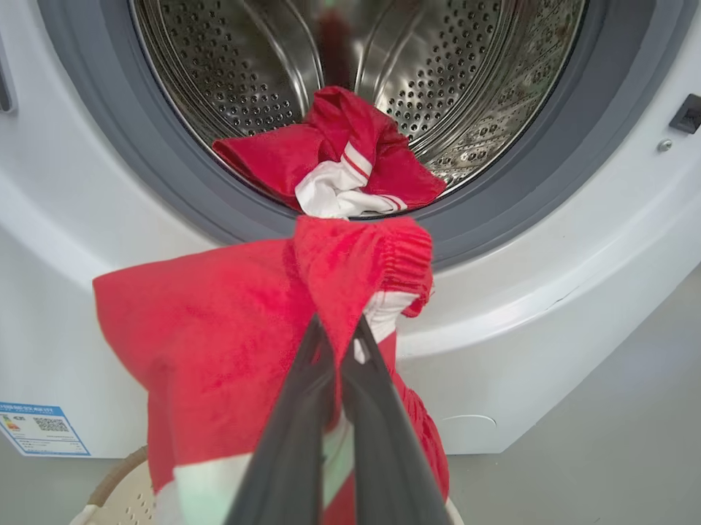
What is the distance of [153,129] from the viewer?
196mm

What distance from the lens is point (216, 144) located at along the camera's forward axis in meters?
0.284

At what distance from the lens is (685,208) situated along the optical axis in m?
0.252

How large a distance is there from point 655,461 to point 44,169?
0.840m

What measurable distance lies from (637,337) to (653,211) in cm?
72.0

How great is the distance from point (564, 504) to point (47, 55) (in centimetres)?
68.9

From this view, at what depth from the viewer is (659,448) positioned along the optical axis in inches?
22.98

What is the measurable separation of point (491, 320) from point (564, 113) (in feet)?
0.568

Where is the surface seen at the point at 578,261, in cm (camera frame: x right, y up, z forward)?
(18.2, 0.1, 28.7)

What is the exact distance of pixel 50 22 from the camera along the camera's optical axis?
153 mm

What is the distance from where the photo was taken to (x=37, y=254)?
21.0 centimetres

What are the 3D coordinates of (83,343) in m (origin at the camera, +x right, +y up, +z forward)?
(-0.202, -0.061, 0.265)

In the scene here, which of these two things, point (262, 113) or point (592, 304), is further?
point (262, 113)

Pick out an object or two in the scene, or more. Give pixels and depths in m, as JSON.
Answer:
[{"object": "blue energy sticker", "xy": [34, 426], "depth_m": 0.334}]

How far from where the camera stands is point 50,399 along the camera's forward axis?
0.307 meters

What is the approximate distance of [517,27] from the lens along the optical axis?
47.7 cm

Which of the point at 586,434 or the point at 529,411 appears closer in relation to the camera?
the point at 529,411

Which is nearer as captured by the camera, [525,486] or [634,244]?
[634,244]
